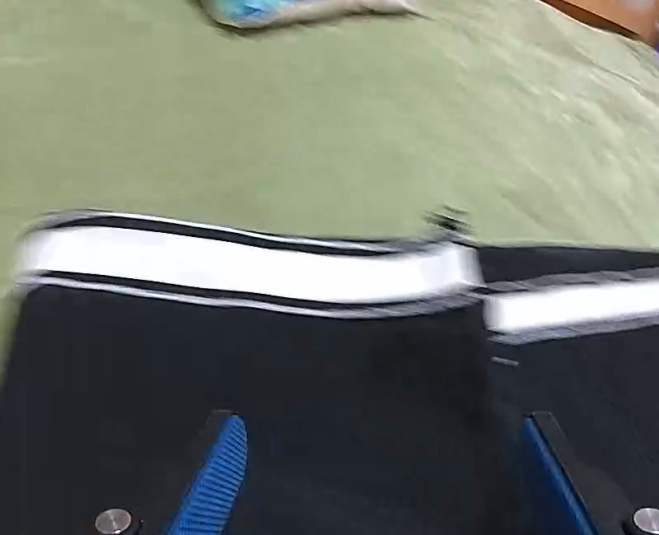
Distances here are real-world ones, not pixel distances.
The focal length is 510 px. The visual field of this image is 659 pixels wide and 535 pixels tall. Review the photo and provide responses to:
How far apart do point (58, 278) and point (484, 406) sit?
0.835ft

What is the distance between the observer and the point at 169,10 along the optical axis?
580mm

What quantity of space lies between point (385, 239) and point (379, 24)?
0.462m

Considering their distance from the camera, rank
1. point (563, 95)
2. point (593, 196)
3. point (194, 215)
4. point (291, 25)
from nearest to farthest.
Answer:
point (194, 215) < point (593, 196) < point (291, 25) < point (563, 95)

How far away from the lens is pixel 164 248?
0.286 metres

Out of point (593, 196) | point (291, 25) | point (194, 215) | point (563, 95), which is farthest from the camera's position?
point (563, 95)

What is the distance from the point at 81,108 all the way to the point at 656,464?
53.7 cm

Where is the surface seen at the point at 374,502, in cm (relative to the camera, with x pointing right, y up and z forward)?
(2.0, -11.4, 22.7)

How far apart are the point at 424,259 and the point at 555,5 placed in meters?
1.155

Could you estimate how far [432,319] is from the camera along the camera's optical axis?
0.302m

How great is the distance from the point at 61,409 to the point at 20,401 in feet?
0.081

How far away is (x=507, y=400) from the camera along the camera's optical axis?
0.917 feet

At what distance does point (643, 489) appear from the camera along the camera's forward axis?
0.249 metres

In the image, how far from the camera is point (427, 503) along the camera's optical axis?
23.0 centimetres

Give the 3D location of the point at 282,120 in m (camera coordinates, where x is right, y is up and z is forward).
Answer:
(-0.044, 0.134, 0.450)

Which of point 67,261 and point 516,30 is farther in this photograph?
point 516,30

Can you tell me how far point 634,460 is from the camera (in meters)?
0.263

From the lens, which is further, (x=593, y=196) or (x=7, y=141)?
(x=593, y=196)

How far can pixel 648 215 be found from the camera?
0.516 metres

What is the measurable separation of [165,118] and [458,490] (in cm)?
36.9

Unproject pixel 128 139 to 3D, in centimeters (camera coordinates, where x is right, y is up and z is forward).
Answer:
(-16.8, 10.6, 38.7)

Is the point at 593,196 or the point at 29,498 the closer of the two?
the point at 29,498

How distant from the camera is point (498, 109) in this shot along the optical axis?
58.8cm
